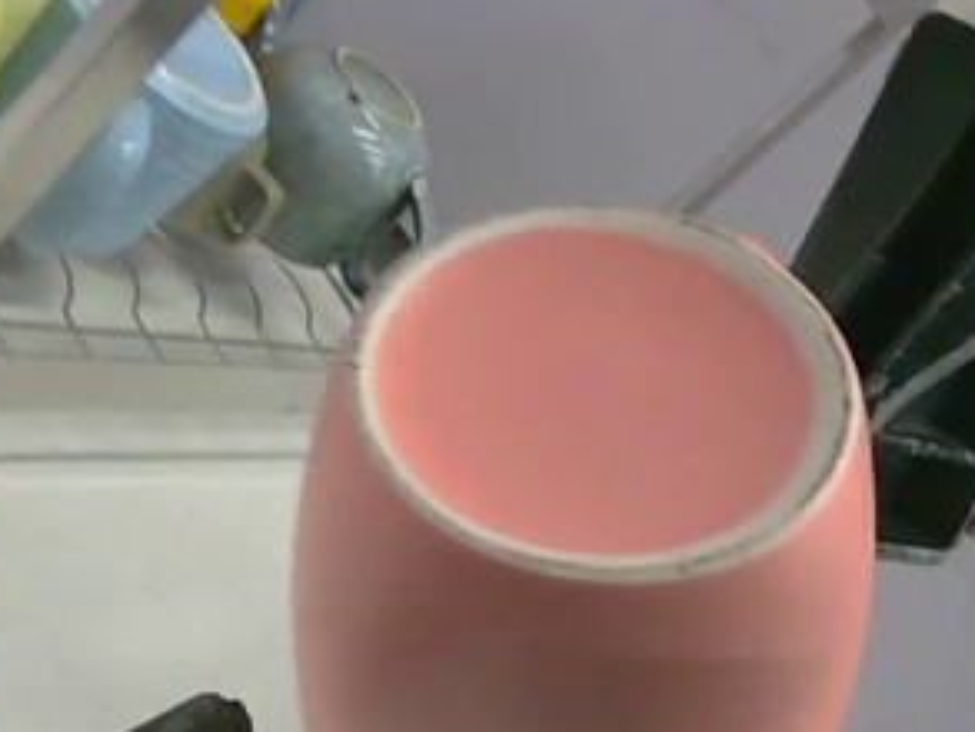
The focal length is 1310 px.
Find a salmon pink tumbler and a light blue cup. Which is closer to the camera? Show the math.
Salmon pink tumbler: pixel (584, 567), depth ≈ 13.3 cm
Light blue cup: pixel (197, 111), depth ≈ 47.6 cm
Comparison: 13.3 < 47.6
Closer: salmon pink tumbler
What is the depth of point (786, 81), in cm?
74.4
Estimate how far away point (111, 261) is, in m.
0.53
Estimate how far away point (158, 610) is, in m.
0.49
